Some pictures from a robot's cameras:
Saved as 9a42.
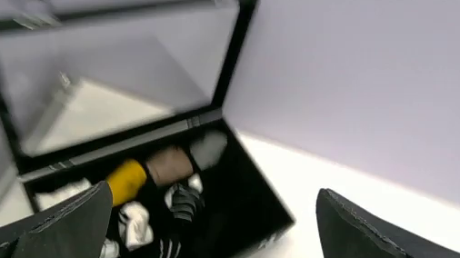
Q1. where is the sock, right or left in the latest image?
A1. left

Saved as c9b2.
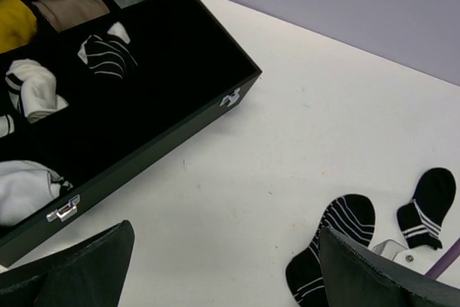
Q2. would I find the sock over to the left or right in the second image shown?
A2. right

